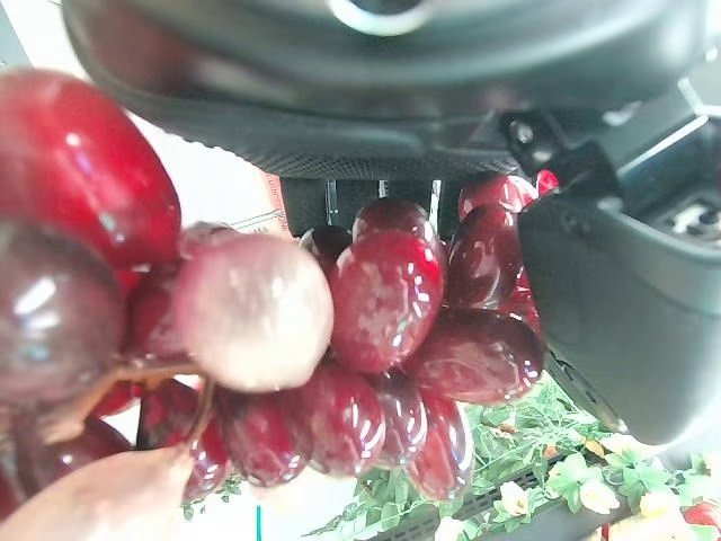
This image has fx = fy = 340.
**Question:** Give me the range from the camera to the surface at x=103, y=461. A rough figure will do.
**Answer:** 6 centimetres

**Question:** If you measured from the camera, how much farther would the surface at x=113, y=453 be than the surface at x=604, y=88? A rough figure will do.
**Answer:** 2 centimetres

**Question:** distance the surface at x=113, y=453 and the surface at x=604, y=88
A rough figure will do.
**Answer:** 11 centimetres

